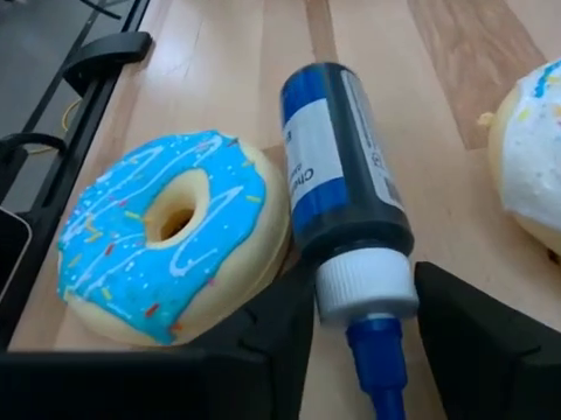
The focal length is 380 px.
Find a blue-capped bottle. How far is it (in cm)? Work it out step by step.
Location: (351, 228)
Opposite edges: (303, 258), (408, 225)
Size in the image = √((408 − 303)² + (258 − 225)²) = 110 px
Physical size ≈ 2.9 cm
Depth = focal length × physical size ÷ size in the image = 380 × 2.9 ÷ 110 = 10.0 cm
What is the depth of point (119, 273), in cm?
11.4
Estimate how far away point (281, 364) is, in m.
0.068
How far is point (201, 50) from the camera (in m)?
0.240
